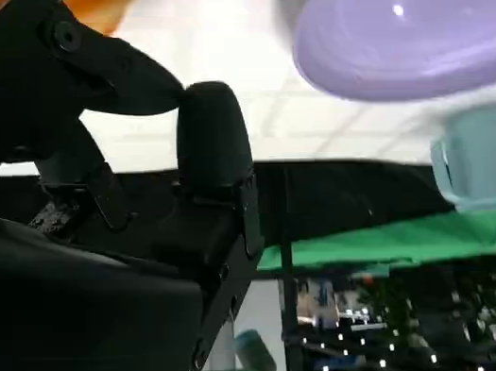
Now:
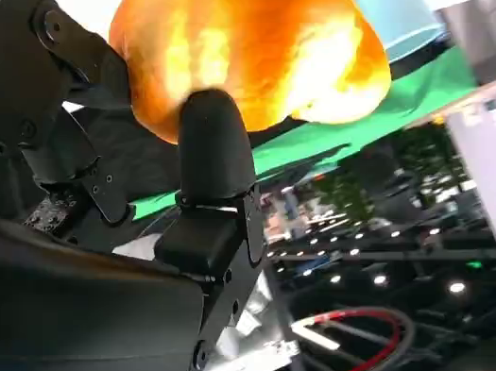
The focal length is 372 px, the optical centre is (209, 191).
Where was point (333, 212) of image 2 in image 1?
[368, 313]
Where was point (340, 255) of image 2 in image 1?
[366, 362]
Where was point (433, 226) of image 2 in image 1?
[479, 364]
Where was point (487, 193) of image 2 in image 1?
out of view
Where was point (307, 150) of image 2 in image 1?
[364, 253]
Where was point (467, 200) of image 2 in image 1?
out of view
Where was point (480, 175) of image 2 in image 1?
out of view
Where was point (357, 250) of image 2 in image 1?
[385, 362]
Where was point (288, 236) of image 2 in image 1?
[315, 323]
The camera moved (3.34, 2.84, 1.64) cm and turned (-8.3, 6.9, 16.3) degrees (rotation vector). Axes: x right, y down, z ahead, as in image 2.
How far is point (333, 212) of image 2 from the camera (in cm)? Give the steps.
In image 1: (368, 313)
Lens distortion: small
With the camera's turn undone = (368, 313) rotated by (8.3, -6.9, -16.3) degrees = (333, 213)
Disparity in y = 213 − 212 = 1 px, too small to triangulate
Depth ≈ 488.7 cm
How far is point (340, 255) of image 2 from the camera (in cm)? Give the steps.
In image 1: (366, 362)
Lens distortion: small
With the camera's turn undone = (366, 362) rotated by (8.3, -6.9, -16.3) degrees = (341, 255)
Disparity in x = 341 − 340 = 1 px, too small to triangulate
Depth ≈ 546.5 cm
